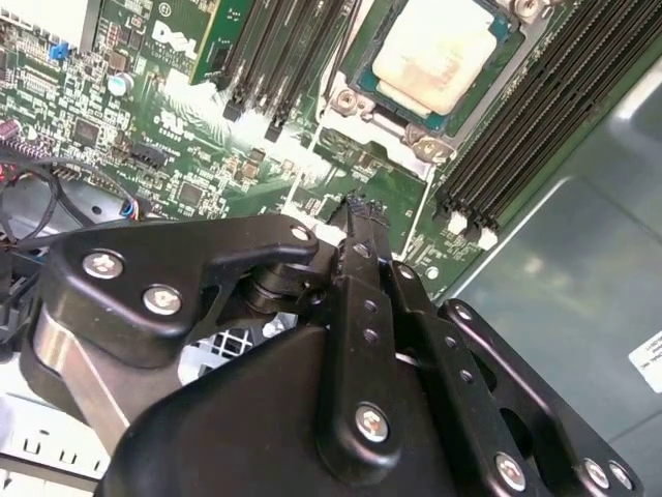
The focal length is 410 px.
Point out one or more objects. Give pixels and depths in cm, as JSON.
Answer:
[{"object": "cpu", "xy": [434, 61], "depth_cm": 17.7}]

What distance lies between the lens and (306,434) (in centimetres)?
6.3

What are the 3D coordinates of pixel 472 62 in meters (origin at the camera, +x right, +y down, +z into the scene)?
(0.062, -0.080, 0.177)

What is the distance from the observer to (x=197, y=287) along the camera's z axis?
0.08 m

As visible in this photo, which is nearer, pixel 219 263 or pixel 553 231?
pixel 219 263

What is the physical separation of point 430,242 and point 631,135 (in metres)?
0.11

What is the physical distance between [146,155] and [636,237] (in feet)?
0.72

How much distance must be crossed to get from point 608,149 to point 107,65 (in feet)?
0.78

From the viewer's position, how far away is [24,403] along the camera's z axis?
0.20m

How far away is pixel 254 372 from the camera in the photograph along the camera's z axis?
2.70 inches

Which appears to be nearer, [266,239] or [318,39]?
[266,239]

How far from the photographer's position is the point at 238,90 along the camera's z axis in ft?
0.60

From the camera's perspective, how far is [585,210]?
0.614 feet

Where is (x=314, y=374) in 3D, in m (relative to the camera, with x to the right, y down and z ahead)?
(-0.003, 0.023, 0.074)

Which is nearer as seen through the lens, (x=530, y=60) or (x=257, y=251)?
(x=257, y=251)

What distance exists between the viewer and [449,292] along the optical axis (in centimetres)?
25.5

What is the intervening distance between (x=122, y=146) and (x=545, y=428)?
0.22 meters

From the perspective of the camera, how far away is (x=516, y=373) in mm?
102
